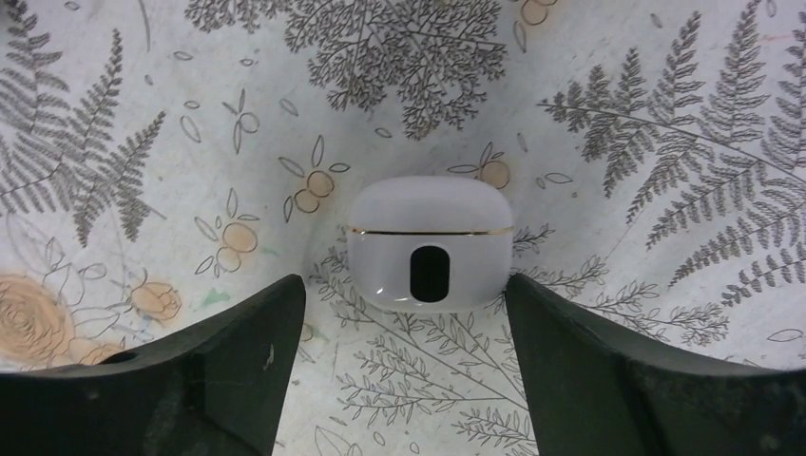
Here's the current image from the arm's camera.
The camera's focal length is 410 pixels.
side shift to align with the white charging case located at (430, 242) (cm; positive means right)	+0.8
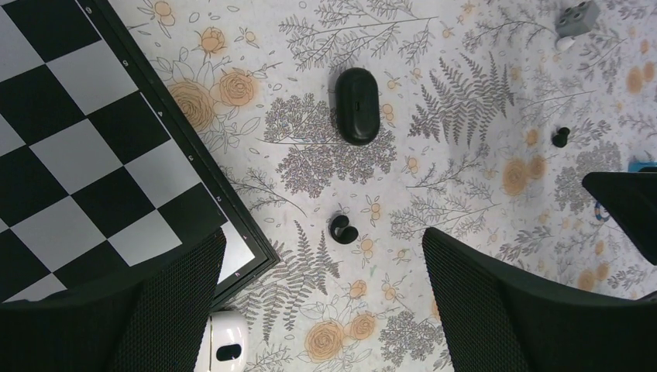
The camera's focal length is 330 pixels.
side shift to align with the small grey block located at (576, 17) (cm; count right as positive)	+29.5
